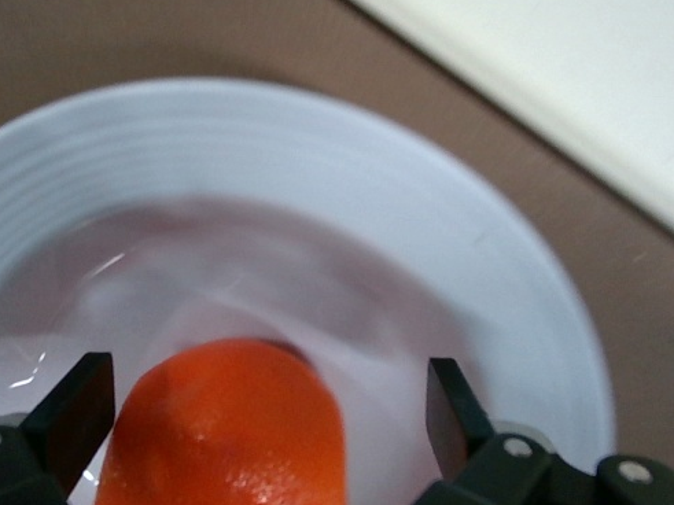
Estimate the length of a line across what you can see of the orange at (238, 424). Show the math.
Real size ≈ 6.1 cm
Edge pixels: (115, 424), (343, 424)
Size in the image = 343 − 115 = 228 px
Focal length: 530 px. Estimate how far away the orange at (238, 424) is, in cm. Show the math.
Distance = focal length × real size ÷ size in the image = 530 × 6.1 ÷ 228 = 14.2 cm
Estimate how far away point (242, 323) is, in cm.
16.7
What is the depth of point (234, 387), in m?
0.14
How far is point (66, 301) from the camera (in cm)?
16.6
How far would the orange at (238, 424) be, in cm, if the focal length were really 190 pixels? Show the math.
Distance = focal length × real size ÷ size in the image = 190 × 6.1 ÷ 228 = 5.1 cm
